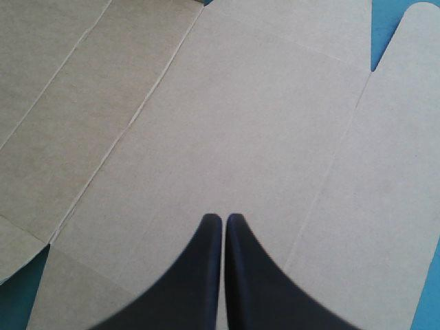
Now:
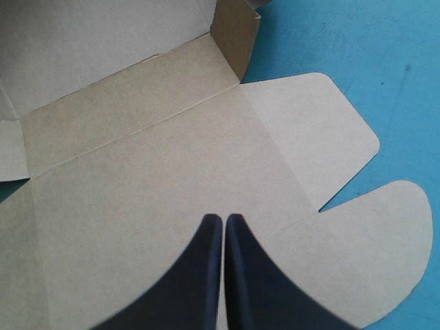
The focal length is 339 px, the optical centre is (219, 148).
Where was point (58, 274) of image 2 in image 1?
out of view
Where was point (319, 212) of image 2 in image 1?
hidden
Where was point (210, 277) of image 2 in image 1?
on the gripper
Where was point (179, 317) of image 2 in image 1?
on the gripper
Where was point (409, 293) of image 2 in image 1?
out of view
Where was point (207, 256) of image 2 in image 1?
on the gripper
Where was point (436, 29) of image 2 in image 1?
out of view
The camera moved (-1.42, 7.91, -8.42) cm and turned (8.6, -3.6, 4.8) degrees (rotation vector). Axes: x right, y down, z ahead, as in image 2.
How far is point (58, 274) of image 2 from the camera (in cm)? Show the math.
In image 1: out of view, so can't triangulate
Estimated depth ~ 33.7 cm
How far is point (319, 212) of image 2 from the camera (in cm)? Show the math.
In image 1: hidden, so can't triangulate
Estimated depth ~ 33.2 cm
